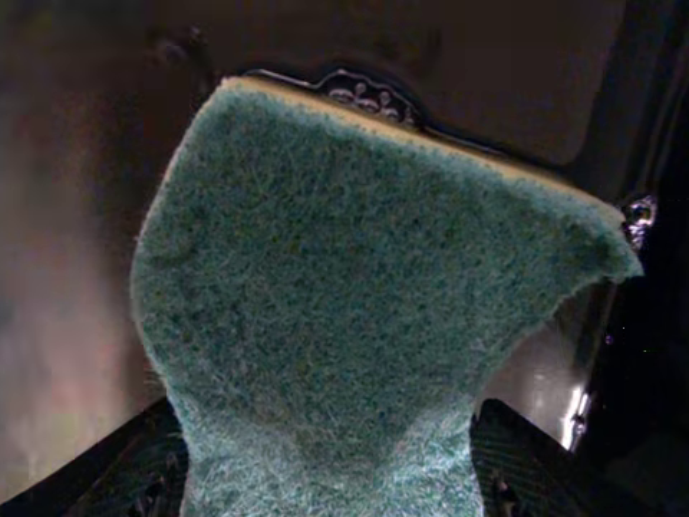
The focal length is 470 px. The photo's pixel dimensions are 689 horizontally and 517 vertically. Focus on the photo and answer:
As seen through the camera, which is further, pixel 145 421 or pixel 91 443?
pixel 91 443

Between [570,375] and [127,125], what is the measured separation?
114 millimetres

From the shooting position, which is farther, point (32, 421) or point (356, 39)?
point (32, 421)

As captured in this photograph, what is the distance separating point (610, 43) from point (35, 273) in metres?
0.125

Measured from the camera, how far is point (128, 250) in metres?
0.096

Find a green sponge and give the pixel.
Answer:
(369, 287)

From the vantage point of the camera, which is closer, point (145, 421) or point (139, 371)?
point (145, 421)

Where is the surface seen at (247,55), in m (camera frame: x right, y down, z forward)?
(-0.018, -0.038, 0.086)

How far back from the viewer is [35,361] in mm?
102

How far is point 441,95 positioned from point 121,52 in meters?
0.060

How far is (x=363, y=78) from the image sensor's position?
8.9cm

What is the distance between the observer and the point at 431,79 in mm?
90

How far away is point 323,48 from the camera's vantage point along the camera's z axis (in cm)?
8.6

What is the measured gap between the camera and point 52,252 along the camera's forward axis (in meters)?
0.095

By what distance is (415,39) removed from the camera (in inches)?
3.43

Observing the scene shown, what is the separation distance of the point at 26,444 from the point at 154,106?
8.7 cm

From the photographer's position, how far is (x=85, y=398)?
0.106m

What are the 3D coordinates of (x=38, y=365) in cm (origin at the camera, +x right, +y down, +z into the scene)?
(-7.0, 2.4, 10.3)
